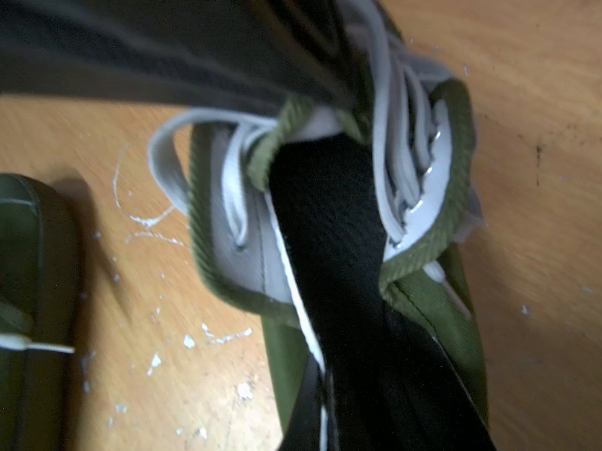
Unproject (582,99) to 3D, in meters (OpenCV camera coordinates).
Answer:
(0.187, -0.078, 0.156)

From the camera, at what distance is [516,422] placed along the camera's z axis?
0.118 metres

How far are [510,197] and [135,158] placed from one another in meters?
0.301

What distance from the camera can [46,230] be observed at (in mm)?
201

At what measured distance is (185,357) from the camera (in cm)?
17.2

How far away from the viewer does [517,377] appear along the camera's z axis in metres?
0.123

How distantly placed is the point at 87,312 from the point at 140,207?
0.084 metres

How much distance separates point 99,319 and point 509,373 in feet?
0.880

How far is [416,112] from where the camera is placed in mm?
71

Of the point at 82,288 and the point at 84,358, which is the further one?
the point at 82,288

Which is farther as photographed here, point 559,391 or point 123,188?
point 123,188

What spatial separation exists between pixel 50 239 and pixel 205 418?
169 mm

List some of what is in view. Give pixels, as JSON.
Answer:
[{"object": "green shoe", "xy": [446, 311]}]

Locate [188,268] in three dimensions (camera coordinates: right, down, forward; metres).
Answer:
(-0.083, 0.030, 0.193)

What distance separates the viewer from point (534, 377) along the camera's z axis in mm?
121

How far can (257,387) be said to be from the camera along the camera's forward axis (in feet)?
0.506

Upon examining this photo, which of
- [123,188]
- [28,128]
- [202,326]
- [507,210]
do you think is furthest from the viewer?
[28,128]

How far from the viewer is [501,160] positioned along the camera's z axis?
0.516 ft
